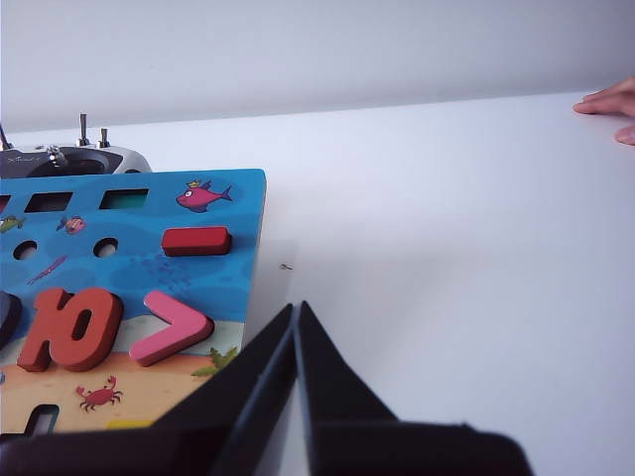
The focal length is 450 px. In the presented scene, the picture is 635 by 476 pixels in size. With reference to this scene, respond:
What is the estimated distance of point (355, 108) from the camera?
52.2 cm

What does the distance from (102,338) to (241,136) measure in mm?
309

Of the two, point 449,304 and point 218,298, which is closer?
point 218,298

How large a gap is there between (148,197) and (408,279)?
5.97 inches

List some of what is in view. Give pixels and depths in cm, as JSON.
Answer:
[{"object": "remote controller", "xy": [69, 160], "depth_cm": 30.7}]

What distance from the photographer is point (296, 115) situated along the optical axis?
0.496 meters

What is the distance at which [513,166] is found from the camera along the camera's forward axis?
1.188 ft

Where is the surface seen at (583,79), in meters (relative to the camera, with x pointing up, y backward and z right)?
(0.172, -0.497, 0.286)

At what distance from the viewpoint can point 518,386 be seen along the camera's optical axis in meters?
0.203

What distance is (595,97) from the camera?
1.396 ft

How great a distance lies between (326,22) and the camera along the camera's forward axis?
46.9 centimetres

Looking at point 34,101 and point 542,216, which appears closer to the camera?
point 542,216

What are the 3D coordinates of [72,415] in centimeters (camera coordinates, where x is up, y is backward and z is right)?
(-7.0, -17.8, -9.8)

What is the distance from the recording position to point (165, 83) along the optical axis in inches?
20.18

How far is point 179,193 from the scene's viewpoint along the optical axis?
24.2cm

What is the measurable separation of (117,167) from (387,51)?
315mm

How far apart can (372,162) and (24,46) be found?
16.07 inches

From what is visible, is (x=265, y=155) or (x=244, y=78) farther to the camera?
(x=244, y=78)
